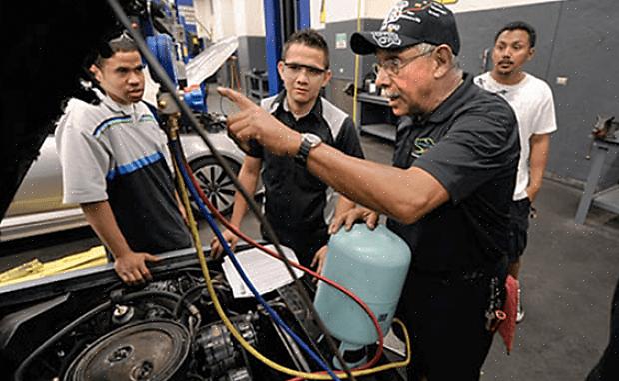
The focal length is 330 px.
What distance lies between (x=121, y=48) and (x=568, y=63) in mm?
4286

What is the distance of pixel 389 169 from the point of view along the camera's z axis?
81 cm

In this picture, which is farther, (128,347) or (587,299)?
(587,299)

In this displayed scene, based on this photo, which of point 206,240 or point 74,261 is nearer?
point 74,261

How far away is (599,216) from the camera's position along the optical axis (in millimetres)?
3188

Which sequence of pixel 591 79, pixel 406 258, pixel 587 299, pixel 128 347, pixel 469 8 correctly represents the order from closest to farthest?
pixel 128 347
pixel 406 258
pixel 587 299
pixel 591 79
pixel 469 8

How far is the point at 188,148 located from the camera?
3.03 meters

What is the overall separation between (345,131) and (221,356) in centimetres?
107

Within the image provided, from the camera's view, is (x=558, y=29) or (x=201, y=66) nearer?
(x=201, y=66)

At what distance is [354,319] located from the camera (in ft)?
2.69

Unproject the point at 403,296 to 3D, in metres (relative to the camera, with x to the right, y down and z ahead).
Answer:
(0.33, 0.37, 1.15)

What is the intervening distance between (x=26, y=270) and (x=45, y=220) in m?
0.49

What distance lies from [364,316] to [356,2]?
19.5 feet

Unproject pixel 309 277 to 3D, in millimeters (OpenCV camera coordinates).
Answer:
(2, 283, 1080)

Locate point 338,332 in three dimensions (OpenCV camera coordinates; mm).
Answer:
(75, 361, 846)

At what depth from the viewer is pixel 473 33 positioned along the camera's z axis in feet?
14.5

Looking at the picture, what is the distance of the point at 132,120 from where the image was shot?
1377 mm

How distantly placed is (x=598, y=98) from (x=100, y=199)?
445 cm

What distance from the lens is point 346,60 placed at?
600 centimetres

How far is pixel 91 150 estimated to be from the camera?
1229mm

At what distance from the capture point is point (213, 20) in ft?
45.9

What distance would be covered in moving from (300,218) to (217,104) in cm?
816

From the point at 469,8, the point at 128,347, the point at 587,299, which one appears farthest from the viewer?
the point at 469,8
